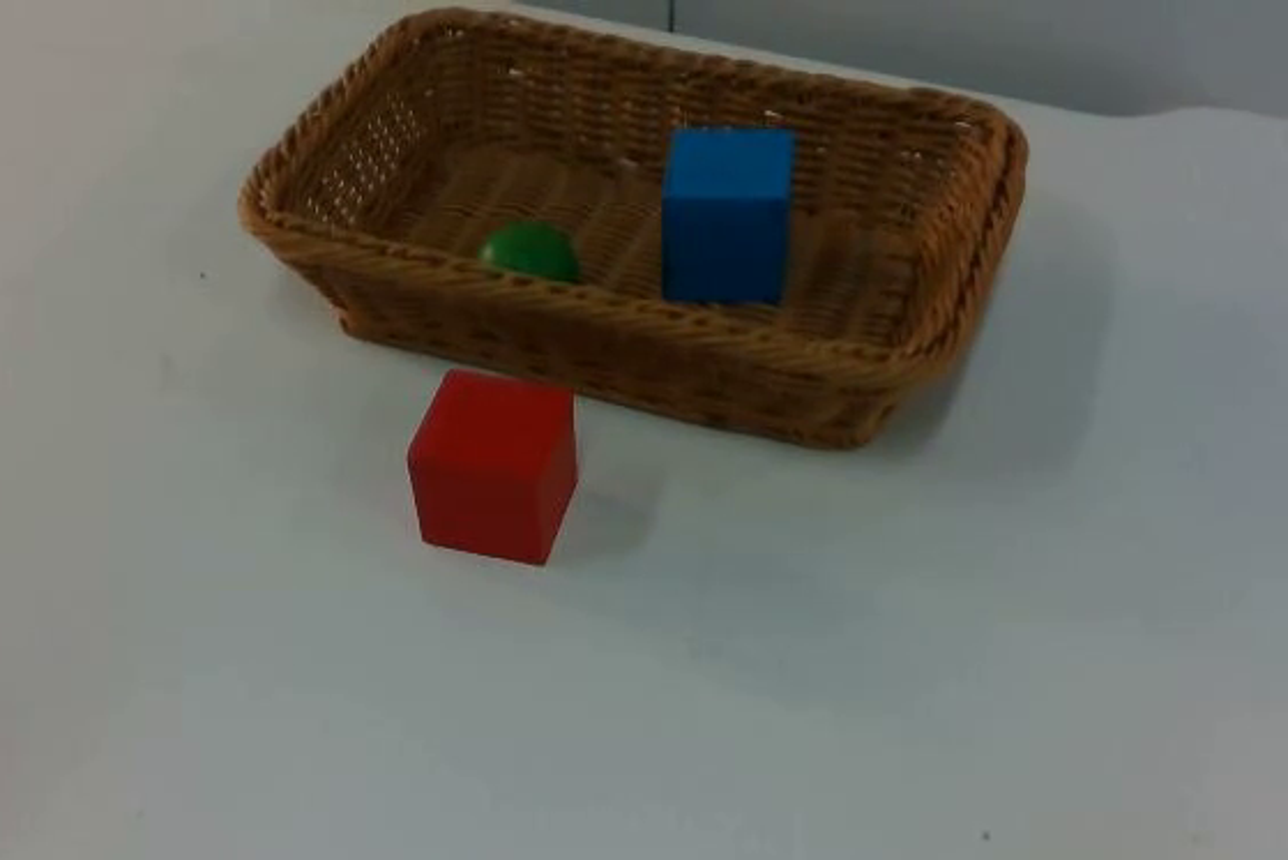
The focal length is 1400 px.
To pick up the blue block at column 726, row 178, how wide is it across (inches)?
2.0in

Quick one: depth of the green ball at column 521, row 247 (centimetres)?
56.1cm

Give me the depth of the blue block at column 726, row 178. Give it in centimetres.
55.8cm

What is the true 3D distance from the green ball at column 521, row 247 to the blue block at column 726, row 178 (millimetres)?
85mm

